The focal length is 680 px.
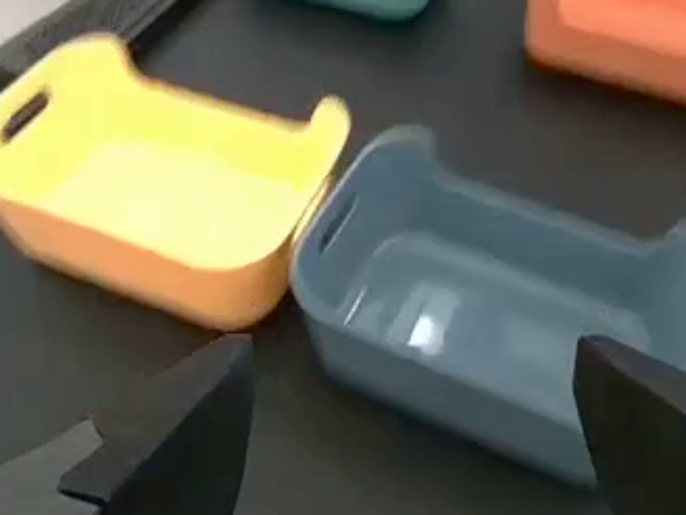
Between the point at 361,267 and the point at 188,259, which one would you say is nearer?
the point at 188,259

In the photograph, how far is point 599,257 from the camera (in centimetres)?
38.5

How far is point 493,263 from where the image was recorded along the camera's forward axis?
0.42 metres

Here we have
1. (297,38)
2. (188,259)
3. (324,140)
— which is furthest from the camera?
(297,38)

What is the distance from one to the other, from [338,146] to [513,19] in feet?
1.09

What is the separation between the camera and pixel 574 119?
53.9cm

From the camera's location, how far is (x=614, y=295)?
0.39 m

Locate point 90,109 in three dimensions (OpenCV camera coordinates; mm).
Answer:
(-171, -101, 459)

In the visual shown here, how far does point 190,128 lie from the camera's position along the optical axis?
0.46 meters

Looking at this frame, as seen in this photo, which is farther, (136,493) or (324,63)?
(324,63)

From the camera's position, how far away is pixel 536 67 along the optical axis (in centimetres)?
58.1

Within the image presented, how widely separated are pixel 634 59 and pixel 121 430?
0.56 metres

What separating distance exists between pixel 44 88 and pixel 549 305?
345 millimetres

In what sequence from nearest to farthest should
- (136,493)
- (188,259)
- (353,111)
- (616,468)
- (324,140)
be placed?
(136,493), (616,468), (188,259), (324,140), (353,111)

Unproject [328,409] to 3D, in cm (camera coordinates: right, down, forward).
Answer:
(-0.8, 8.3, 37.0)

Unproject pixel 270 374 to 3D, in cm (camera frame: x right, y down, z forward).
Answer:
(-4.1, 6.6, 38.3)

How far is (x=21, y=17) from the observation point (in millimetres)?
2089

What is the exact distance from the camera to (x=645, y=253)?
0.37 m

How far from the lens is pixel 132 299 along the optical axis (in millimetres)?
412

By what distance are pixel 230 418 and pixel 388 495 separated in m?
0.27

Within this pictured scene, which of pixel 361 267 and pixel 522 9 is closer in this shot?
pixel 361 267

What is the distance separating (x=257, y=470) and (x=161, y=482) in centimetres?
29.1

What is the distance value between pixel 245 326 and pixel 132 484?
337mm
